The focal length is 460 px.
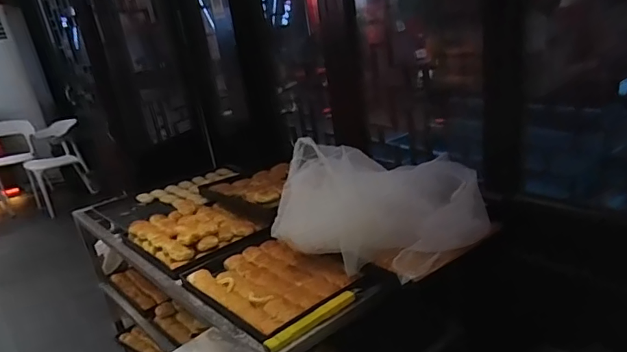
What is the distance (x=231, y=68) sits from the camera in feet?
6.939

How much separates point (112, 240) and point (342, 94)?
3.036ft

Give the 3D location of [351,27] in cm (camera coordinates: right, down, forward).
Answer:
(12.8, -48.2, 155.0)

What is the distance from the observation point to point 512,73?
3.763 ft

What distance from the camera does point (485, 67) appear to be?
122.2 cm

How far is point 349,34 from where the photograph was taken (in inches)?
61.62

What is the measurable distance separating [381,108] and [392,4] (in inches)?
12.84

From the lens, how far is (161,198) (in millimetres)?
1969

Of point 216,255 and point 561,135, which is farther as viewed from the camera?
point 216,255

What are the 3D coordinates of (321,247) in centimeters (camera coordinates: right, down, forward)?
(2.2, 18.0, 115.7)

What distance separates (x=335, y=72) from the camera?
165.7 centimetres

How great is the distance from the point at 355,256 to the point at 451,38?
28.19 inches

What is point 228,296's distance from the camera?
1135 millimetres

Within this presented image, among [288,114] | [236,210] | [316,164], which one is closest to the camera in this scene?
[316,164]

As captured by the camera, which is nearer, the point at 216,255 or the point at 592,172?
the point at 592,172

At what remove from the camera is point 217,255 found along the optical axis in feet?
4.509

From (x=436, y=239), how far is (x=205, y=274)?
0.601m

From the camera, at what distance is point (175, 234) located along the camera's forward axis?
1.418m

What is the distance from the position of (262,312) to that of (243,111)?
122.6cm

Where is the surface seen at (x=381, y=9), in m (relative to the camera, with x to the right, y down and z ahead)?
(0.212, -0.509, 1.444)

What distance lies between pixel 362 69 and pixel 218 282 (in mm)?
837

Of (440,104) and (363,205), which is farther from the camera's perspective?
(440,104)

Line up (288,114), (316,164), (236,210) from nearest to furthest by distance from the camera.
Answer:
(316,164) → (236,210) → (288,114)
